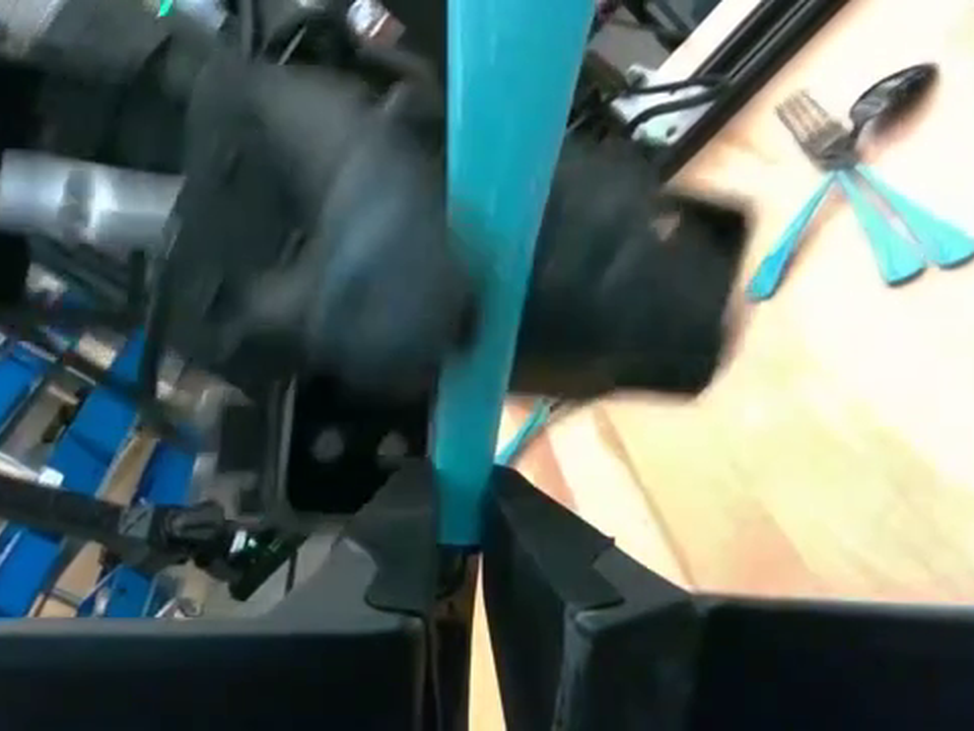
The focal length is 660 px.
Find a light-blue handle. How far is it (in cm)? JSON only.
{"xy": [768, 275], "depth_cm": 39.1}
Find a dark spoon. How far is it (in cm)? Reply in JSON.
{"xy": [895, 94], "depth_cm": 38.1}
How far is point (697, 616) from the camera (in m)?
0.039
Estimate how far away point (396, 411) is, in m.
0.182
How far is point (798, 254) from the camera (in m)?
0.385
